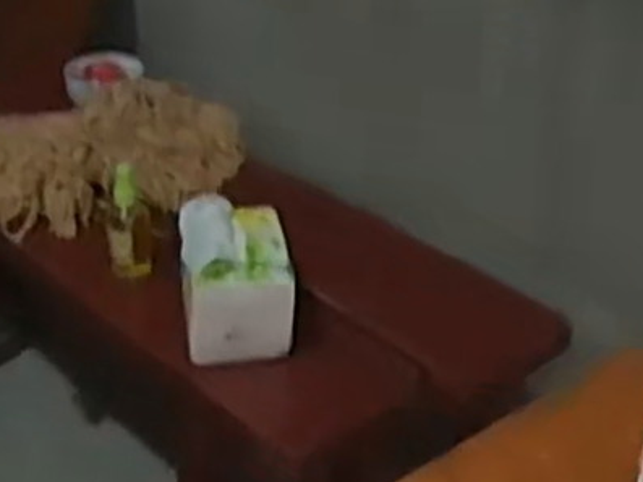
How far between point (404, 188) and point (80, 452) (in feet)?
2.48

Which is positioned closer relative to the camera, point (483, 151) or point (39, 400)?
point (483, 151)

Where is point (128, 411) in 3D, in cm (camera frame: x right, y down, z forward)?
(-29.3, 26.0, 166.7)

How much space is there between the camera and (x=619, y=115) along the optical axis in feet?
3.82

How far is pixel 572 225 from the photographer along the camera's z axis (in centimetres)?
115.4

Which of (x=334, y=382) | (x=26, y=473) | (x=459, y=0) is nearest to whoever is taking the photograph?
(x=334, y=382)

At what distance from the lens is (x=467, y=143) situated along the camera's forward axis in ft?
3.77

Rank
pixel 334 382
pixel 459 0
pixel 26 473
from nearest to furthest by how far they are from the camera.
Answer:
pixel 334 382 < pixel 459 0 < pixel 26 473

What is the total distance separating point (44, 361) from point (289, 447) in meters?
0.81

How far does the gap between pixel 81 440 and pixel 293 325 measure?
76.3 cm

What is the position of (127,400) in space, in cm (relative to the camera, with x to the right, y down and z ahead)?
(-29.5, 24.2, 166.7)

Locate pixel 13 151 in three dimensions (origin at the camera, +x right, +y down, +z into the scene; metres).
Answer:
(-0.339, -0.099, 1.205)

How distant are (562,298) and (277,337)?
32.1 cm

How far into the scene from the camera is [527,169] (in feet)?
3.76

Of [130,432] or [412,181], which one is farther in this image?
[130,432]

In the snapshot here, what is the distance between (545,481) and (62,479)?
3.826 ft

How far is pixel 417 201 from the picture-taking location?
1150 mm

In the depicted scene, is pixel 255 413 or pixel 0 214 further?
pixel 0 214

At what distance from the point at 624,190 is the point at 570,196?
0.06 m

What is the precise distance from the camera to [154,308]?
1.12 m

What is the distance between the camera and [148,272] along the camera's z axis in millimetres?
1109

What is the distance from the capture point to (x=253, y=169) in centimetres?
129.7

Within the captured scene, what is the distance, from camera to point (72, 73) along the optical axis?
4.676ft
